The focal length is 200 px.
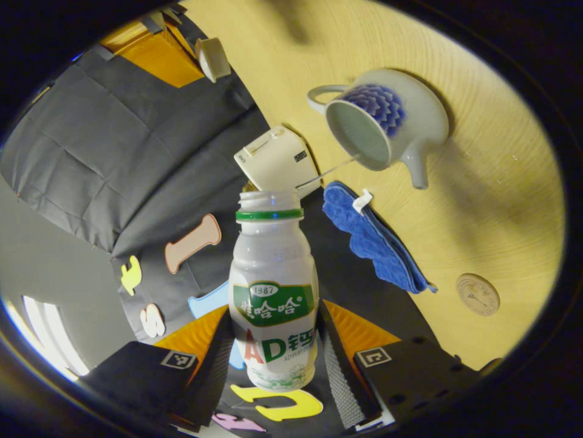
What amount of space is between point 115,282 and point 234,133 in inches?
51.85

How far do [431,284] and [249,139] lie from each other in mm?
807

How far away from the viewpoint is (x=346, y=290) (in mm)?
501

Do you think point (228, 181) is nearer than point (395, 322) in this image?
No

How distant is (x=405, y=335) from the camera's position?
1.307ft

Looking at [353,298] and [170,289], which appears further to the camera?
[170,289]

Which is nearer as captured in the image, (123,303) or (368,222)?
(368,222)

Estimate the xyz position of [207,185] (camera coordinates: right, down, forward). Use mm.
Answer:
(-356, -167, 768)

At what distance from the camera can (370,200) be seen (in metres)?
0.35

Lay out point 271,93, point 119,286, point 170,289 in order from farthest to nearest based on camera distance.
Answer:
point 119,286, point 170,289, point 271,93

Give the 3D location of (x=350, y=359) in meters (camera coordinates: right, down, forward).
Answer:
(0.031, 0.076, 0.068)

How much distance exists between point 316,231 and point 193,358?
53.9cm

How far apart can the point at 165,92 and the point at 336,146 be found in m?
0.72

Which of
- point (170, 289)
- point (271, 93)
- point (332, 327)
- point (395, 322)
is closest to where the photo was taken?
point (332, 327)

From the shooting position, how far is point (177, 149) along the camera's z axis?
0.63 metres

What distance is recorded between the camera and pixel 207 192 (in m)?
0.77

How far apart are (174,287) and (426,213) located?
87.7 cm

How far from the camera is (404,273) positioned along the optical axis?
1.072ft

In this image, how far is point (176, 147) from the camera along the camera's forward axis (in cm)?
61.9

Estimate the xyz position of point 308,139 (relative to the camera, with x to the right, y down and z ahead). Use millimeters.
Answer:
(41, -206, 407)

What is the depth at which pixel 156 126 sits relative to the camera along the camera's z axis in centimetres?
52.4

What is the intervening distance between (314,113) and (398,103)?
0.25 metres

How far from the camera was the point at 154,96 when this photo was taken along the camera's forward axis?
482 millimetres
